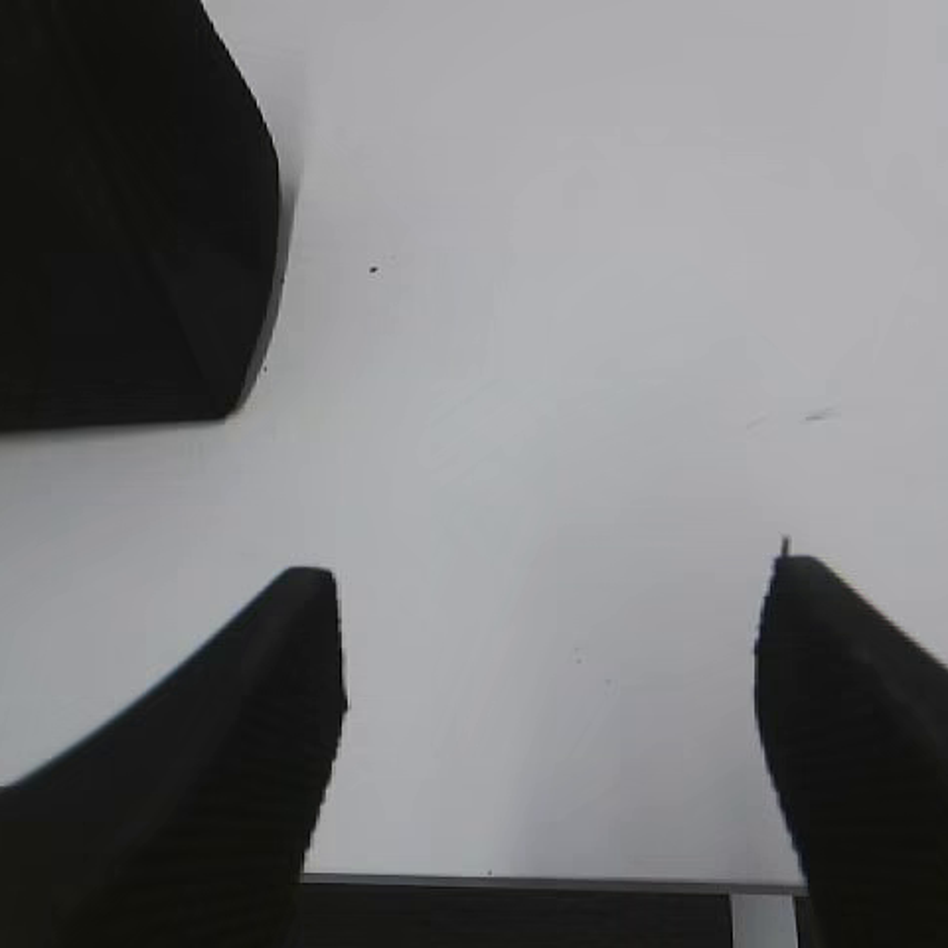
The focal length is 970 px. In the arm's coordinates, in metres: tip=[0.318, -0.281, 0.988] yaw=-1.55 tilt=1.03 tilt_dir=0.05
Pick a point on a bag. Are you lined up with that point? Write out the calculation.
Bag: at (81, 218)
Going straight down, the gripper lands at: (572, 922)
Error right in the image ~ -0.161 m
Error up in the image ~ 0.206 m
Image right, in the arm's axes = (cos(yaw), sin(yaw)) = (cos(-1.55), sin(-1.55)) = (0.021, -1.000)
Image up, in the arm's axes = (-sin(yaw), cos(yaw)) = (1.000, 0.021)
Move = error right * image right + error up * image up = -0.161 * (0.021, -1.000) + 0.206 * (1.000, 0.021) = (0.203, 0.165) m
Target = tip + move = (0.318, -0.281) + (0.203, 0.165) = (0.521, -0.116) m
Length of the move = sqrt(0.203**2 + 0.165**2) = 0.262 m
Lined up (within 0.02 m)? 0.262 >= 0.02, so no
